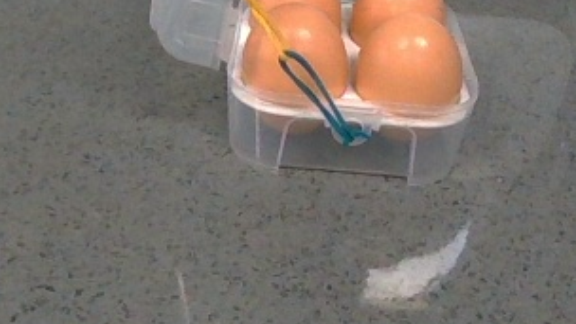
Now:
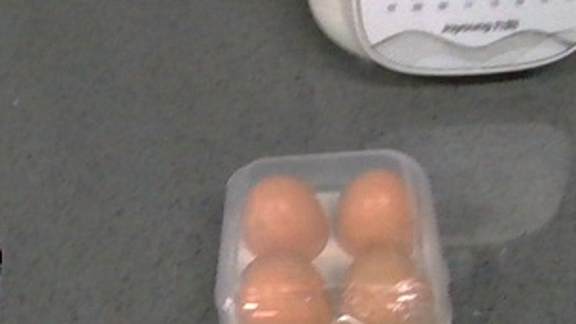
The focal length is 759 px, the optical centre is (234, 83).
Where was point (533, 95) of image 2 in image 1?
out of view
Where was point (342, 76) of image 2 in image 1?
out of view
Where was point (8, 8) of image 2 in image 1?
out of view
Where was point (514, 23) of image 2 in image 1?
out of view
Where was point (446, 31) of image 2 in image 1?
out of view
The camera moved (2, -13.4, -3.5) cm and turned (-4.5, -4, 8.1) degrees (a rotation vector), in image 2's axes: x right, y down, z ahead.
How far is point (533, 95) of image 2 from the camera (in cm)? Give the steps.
Match in image 1: out of view, so can't triangulate
Estimated depth ≈ 49.1 cm
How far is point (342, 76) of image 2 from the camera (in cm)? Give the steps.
Match in image 1: out of view, so can't triangulate
Estimated depth ≈ 52.8 cm
